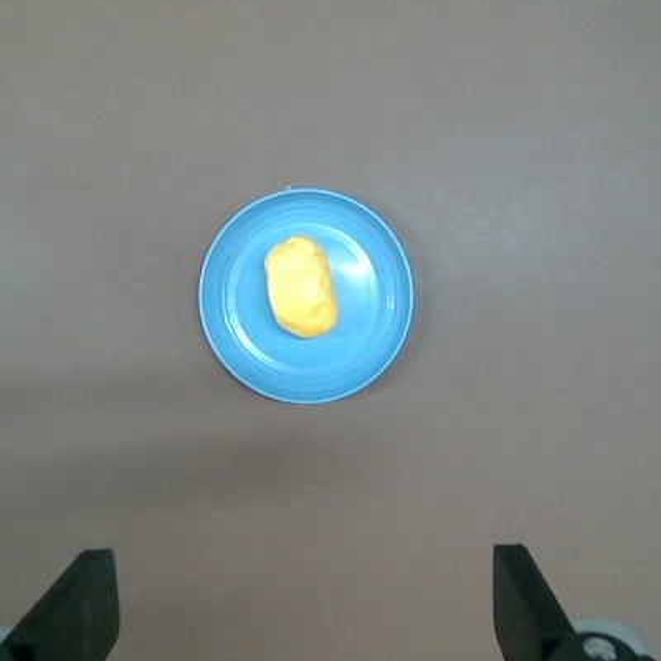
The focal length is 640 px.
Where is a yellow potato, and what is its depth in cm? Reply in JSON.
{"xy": [298, 265], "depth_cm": 55.5}
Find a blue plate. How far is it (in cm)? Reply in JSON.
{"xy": [280, 364], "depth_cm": 59.9}
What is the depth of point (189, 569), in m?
0.62
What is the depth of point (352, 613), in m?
0.62
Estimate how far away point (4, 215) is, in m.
0.61
